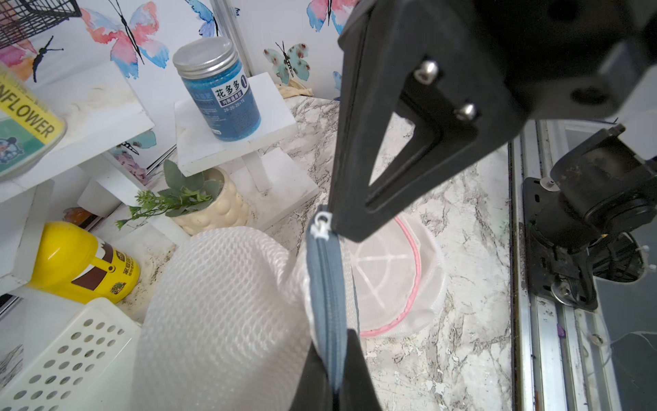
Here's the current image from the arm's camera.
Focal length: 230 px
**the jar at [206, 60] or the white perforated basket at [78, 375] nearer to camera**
The jar.

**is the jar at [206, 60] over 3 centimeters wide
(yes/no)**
Yes.

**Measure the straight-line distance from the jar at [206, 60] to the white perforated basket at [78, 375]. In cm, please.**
37.8 centimeters.

